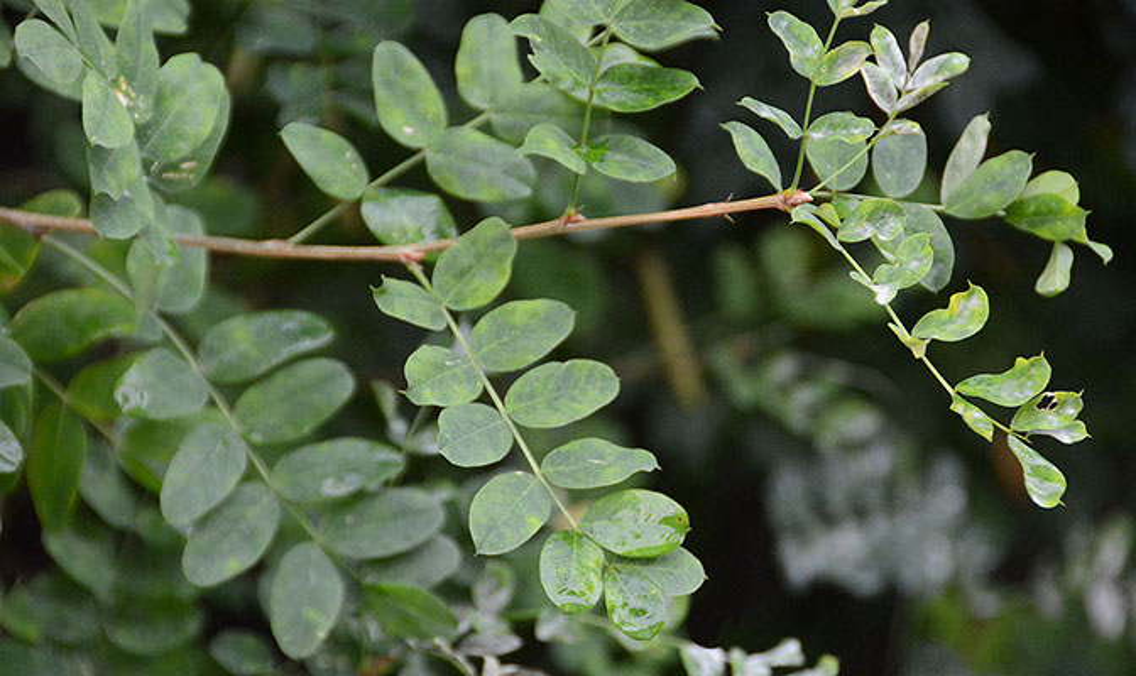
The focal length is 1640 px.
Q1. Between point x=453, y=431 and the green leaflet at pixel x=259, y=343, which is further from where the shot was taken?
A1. green leaflet at pixel x=259, y=343

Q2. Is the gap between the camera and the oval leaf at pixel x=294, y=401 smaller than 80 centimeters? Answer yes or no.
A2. yes

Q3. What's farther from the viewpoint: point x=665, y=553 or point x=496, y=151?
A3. point x=496, y=151

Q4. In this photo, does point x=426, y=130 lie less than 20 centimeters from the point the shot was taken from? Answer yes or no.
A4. no

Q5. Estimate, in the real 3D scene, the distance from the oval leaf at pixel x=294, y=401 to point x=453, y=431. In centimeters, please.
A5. 6.9

